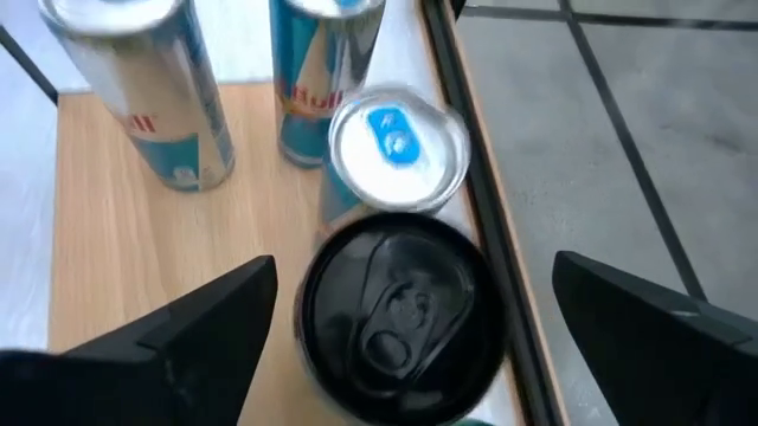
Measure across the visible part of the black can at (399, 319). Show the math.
Real size ≈ 5.4 cm
Edges: (295, 319), (505, 319)
Apparent size = 505 − 295 = 210 px
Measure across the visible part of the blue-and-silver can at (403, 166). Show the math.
Real size ≈ 5.1 cm
Edges: (325, 161), (465, 170)
Apparent size = √((465 − 325)² + (170 − 161)²) = 140 px
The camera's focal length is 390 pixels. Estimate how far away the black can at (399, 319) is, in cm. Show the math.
Distance from the camera = focal length × real size / apparent size = 390 × 5.4 / 210 = 10.0 cm
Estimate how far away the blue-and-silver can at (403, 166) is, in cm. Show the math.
Distance from the camera = focal length × real size / apparent size = 390 × 5.1 / 140 = 14.2 cm
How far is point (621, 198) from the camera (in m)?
1.46
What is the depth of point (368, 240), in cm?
10.5
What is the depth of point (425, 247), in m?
0.10
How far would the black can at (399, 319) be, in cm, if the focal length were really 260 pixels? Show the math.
Distance from the camera = focal length × real size / apparent size = 260 × 5.4 / 210 = 6.7 cm
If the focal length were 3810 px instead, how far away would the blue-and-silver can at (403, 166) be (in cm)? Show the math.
Distance from the camera = focal length × real size / apparent size = 3810 × 5.1 / 140 = 138.8 cm
